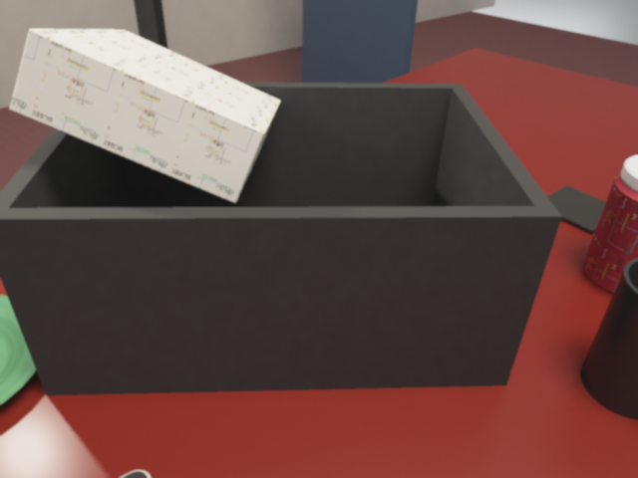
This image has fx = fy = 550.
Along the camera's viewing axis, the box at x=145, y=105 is 37.7 cm out.
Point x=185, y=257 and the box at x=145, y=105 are 10.8 cm apart.
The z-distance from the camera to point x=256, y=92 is 54.3 cm.
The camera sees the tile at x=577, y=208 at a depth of 69.8 cm.
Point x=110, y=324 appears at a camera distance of 40.7 cm.
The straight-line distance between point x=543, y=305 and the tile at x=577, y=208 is 20.5 cm.
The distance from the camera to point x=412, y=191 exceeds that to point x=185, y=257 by 26.6 cm.
